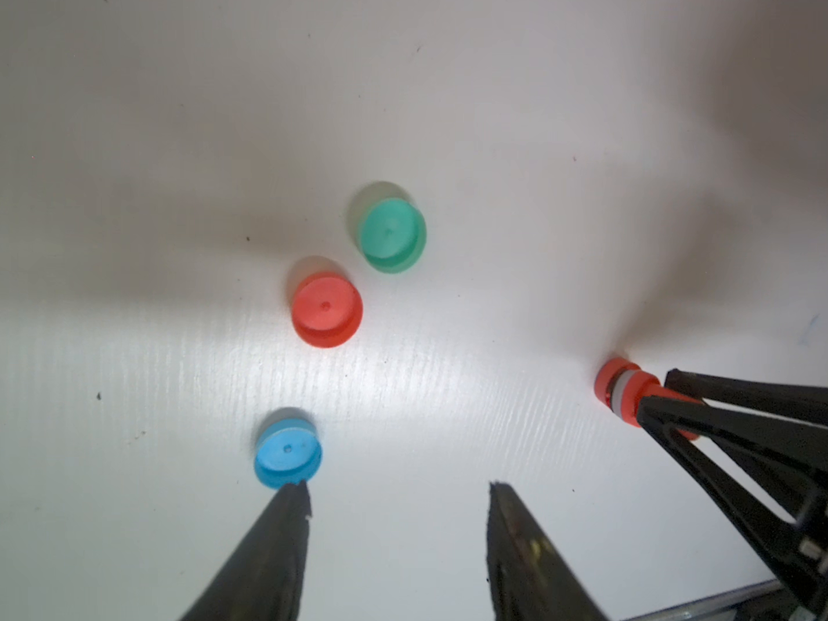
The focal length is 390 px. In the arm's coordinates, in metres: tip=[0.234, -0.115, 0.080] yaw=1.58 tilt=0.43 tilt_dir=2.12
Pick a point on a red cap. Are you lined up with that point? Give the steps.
Red cap: pixel (325, 309)
Where the gripper would land: (333, 373)
Offset right in the picture ≈ -0.002 m
Offset up in the picture ≈ 0.026 m
Picture right, in the arm's axes = (cos(yaw), sin(yaw)) = (cos(1.58), sin(1.58)) = (-0.009, 1.000)
Picture up, in the arm's axes = (-sin(yaw), cos(yaw)) = (-1.000, -0.009)
Move = offset right * picture right + offset up * picture up = -0.002 * (-0.009, 1.000) + 0.026 * (-1.000, -0.009) = (-0.026, -0.002) m
New position = tip + move = (0.234, -0.115) + (-0.026, -0.002) = (0.208, -0.117) m
Length of the move = sqrt((-0.026)^2 + (-0.002)^2) = 0.026 m
Lined up (within 0.02 m)? 0.026 >= 0.02, so no
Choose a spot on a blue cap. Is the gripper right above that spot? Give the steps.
Blue cap: pixel (287, 454)
Where the gripper would land: (333, 373)
Offset right in the picture ≈ -0.020 m
Offset up in the picture ≈ -0.030 m
Picture right, in the arm's axes = (cos(yaw), sin(yaw)) = (cos(1.58), sin(1.58)) = (-0.009, 1.000)
Picture up, in the arm's axes = (-sin(yaw), cos(yaw)) = (-1.000, -0.009)
Move = offset right * picture right + offset up * picture up = -0.020 * (-0.009, 1.000) + (-0.030) * (-1.000, -0.009) = (0.030, -0.020) m
New position = tip + move = (0.234, -0.115) + (0.030, -0.020) = (0.264, -0.135) m
Length of the move = sqrt(0.030^2 + (-0.020)^2) = 0.036 m
Lined up (within 0.02 m)? 0.036 >= 0.02, so no
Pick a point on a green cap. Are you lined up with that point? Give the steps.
Green cap: pixel (391, 234)
Where the gripper would land: (333, 373)
Offset right in the picture ≈ 0.024 m
Offset up in the picture ≈ 0.052 m
Picture right, in the arm's axes = (cos(yaw), sin(yaw)) = (cos(1.58), sin(1.58)) = (-0.009, 1.000)
Picture up, in the arm's axes = (-sin(yaw), cos(yaw)) = (-1.000, -0.009)
Move = offset right * picture right + offset up * picture up = 0.024 * (-0.009, 1.000) + 0.052 * (-1.000, -0.009) = (-0.052, 0.024) m
New position = tip + move = (0.234, -0.115) + (-0.052, 0.024) = (0.182, -0.091) m
Length of the move = sqrt((-0.052)^2 + 0.024^2) = 0.057 m
Lined up (within 0.02 m)? 0.057 >= 0.02, so no
